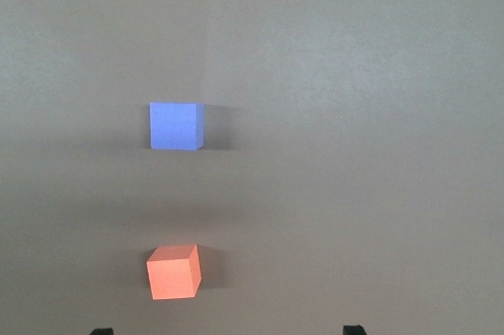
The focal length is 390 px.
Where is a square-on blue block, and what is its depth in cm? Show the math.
Pixel: (176, 122)
Edges: (151, 126), (203, 126)
Size in the image = 203 - 151 = 52 px
Actual size ≈ 6.7 cm
Distance = focal length × actual size / size in the image = 390 × 6.7 / 52 = 50.2 cm
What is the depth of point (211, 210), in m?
0.586
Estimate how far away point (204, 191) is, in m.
0.579
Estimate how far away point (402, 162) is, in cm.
55.8
